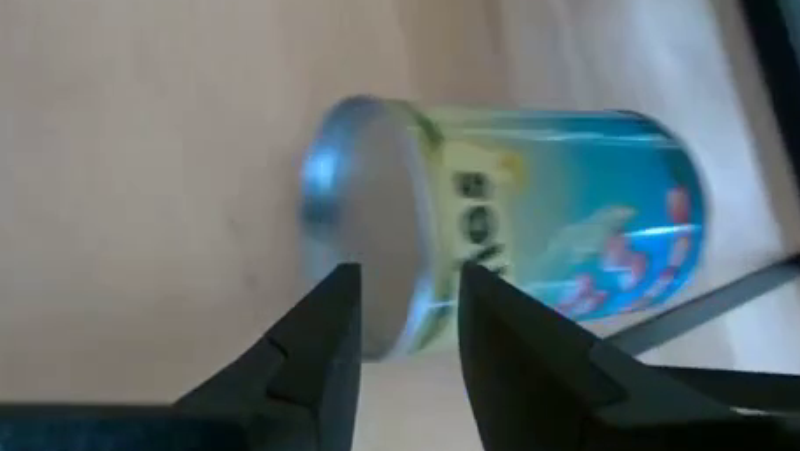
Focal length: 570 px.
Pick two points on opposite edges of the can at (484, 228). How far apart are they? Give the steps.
Physical size ≈ 11.2 cm
Endpoints: (302, 228), (702, 228)
Size in the image = 702 − 302 = 400 px
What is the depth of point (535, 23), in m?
0.239
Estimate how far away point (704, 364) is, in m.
0.244
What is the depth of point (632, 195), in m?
0.143
